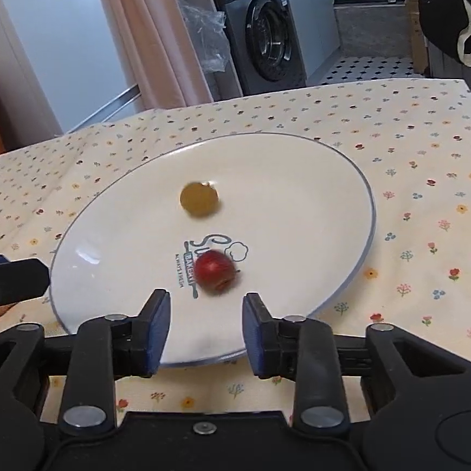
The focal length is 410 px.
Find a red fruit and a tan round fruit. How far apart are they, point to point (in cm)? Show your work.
Red fruit: pixel (212, 270), depth ~ 22.8 cm
Tan round fruit: pixel (200, 201), depth ~ 29.1 cm
Difference in the image plane ~ 4.0 cm
Depth difference = 29.1 - 22.8 = 6.3 cm
Distance = sqrt(difference in the image plane**2 + depth difference**2) = sqrt(4.0**2 + 6.3**2) = 7.5 cm
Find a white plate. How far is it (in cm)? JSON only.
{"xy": [294, 220], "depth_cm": 26.0}
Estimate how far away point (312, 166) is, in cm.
27.0
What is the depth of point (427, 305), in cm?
18.6
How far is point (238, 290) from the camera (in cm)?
23.5
